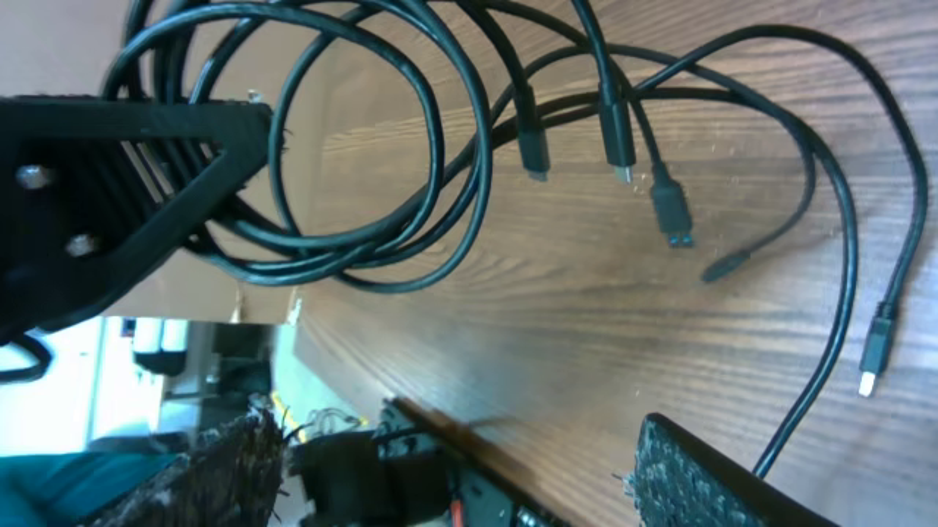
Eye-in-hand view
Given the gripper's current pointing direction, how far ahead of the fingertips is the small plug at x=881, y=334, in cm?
Approx. 13.3 centimeters.
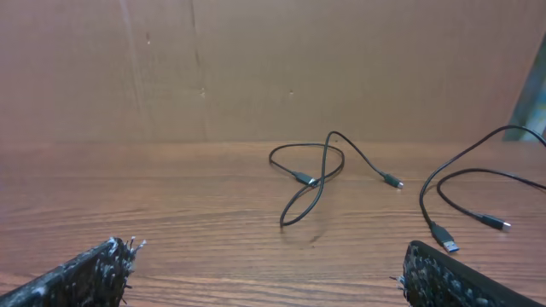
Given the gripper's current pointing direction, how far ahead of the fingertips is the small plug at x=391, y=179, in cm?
Approx. 33.0 centimeters.
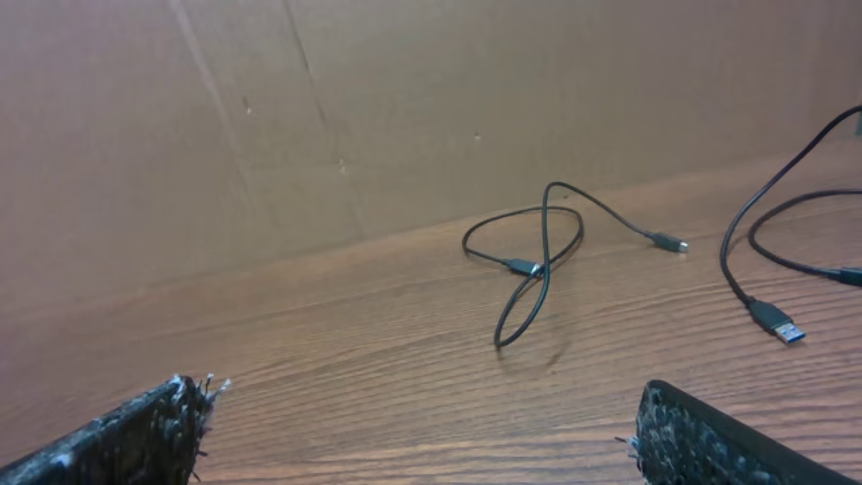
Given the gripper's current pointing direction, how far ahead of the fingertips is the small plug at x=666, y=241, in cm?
Approx. 32.7 centimeters.
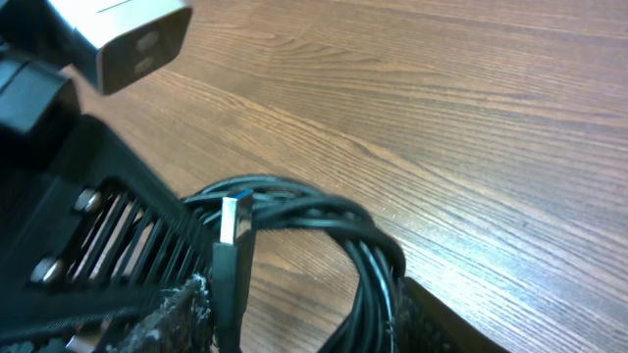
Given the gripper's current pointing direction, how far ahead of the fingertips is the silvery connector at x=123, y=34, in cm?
Approx. 4.6 centimeters.
